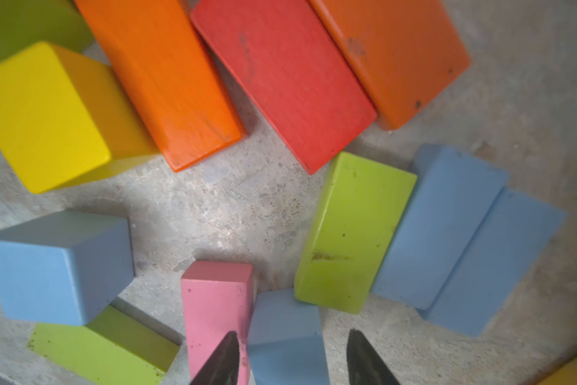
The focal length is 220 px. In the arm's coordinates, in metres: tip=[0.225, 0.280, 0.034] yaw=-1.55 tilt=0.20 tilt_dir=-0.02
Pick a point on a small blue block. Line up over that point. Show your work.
Small blue block: at (287, 361)
Where the gripper would land: (295, 338)
Error right in the picture ≈ -0.003 m
Error up in the picture ≈ -0.002 m
Picture right, in the arm's axes = (cos(yaw), sin(yaw)) = (cos(-1.55), sin(-1.55)) = (0.021, -1.000)
Picture up, in the arm's axes = (-sin(yaw), cos(yaw)) = (1.000, 0.021)
Move = error right × picture right + error up × picture up = -0.003 × (0.021, -1.000) + (-0.002) × (1.000, 0.021) = (-0.002, 0.003) m
Target = tip + move = (0.225, 0.280) + (-0.002, 0.003) = (0.223, 0.283) m
Length of the move = √((-0.002)² + 0.003²) = 0.004 m
Lined up before moving (within 0.02 m)? 0.004 < 0.02, so yes
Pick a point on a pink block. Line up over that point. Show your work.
Pink block: at (214, 305)
Where the gripper would land: (295, 338)
Error right in the picture ≈ -0.035 m
Error up in the picture ≈ 0.012 m
Picture right, in the arm's axes = (cos(yaw), sin(yaw)) = (cos(-1.55), sin(-1.55)) = (0.021, -1.000)
Picture up, in the arm's axes = (-sin(yaw), cos(yaw)) = (1.000, 0.021)
Move = error right × picture right + error up × picture up = -0.035 × (0.021, -1.000) + 0.012 × (1.000, 0.021) = (0.011, 0.035) m
Target = tip + move = (0.225, 0.280) + (0.011, 0.035) = (0.236, 0.315) m
Length of the move = √(0.011² + 0.035²) = 0.037 m
Lined up before moving (within 0.02 m)? 0.037 ≥ 0.02, so no
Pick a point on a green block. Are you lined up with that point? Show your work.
Green block: at (353, 229)
Where the gripper would land: (295, 338)
Error right in the picture ≈ 0.023 m
Error up in the picture ≈ 0.044 m
Picture right, in the arm's axes = (cos(yaw), sin(yaw)) = (cos(-1.55), sin(-1.55)) = (0.021, -1.000)
Picture up, in the arm's axes = (-sin(yaw), cos(yaw)) = (1.000, 0.021)
Move = error right × picture right + error up × picture up = 0.023 × (0.021, -1.000) + 0.044 × (1.000, 0.021) = (0.044, -0.022) m
Target = tip + move = (0.225, 0.280) + (0.044, -0.022) = (0.269, 0.258) m
Length of the move = √(0.044² + (-0.022)²) = 0.049 m
Lined up (within 0.02 m)? 0.049 ≥ 0.02, so no
